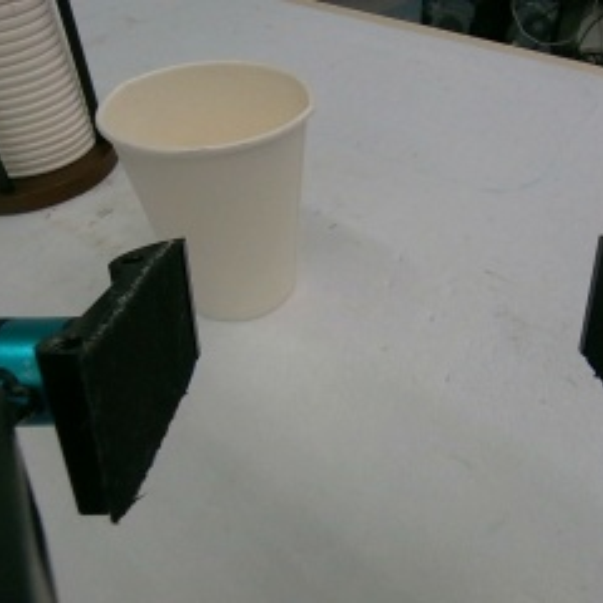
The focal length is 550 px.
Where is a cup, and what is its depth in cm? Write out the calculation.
Location: (199, 121)
Edge pixels: (203, 64), (203, 312)
Size in the image = 312 - 64 = 248 px
Actual size: about 10.3 cm
Depth = focal length * actual size / size in the image = 550 * 10.3 / 248 = 22.8 cm
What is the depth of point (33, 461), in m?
0.196
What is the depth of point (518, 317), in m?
0.245
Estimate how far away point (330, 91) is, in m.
0.410
